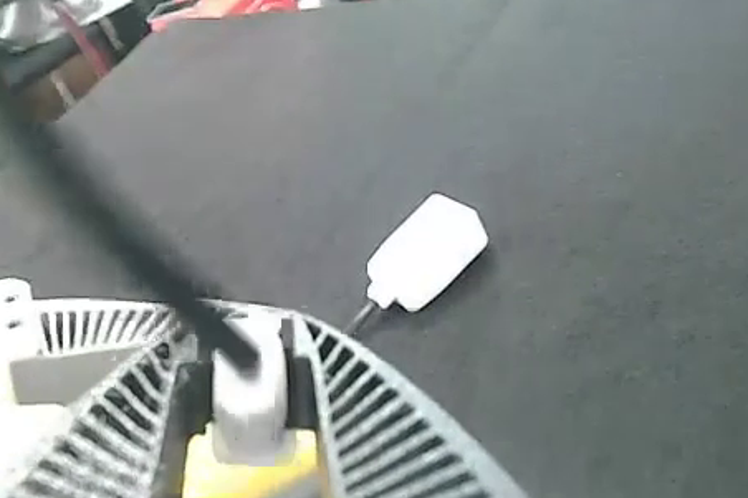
Query: Is it the small white two-prong plug or the socket that's closer to the camera?
1) the small white two-prong plug 2) the socket
Result: 1) the small white two-prong plug
Query: Okay, and how long is the socket?
1) 30 mm 2) 59 mm
Result: 2) 59 mm
Query: gripper aperture needed for the socket?
1) 121 mm 2) 17 mm 3) 33 mm 4) 63 mm
Result: 3) 33 mm
